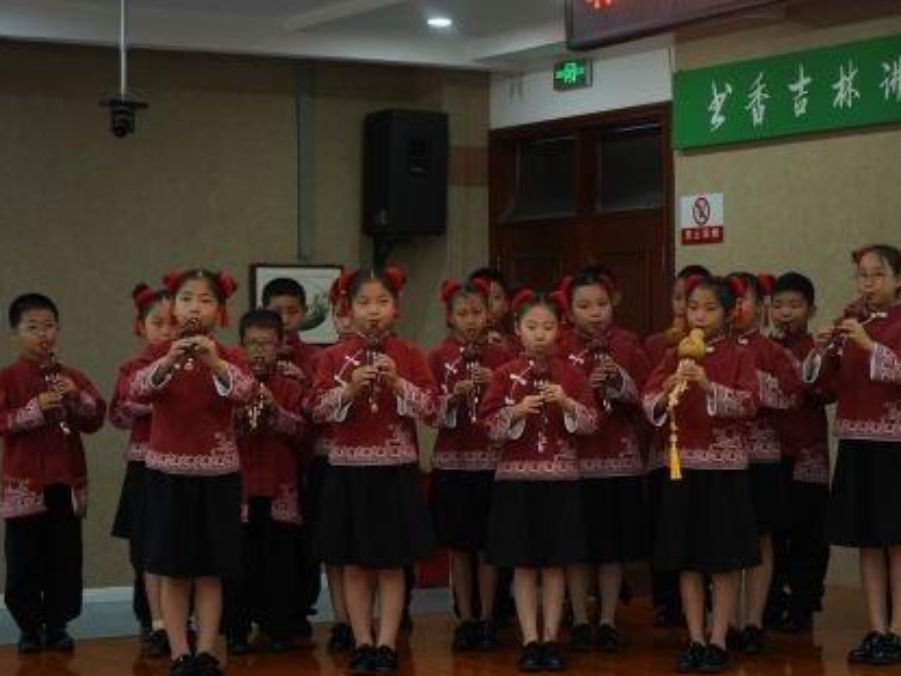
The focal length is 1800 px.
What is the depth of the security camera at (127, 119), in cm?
819.5
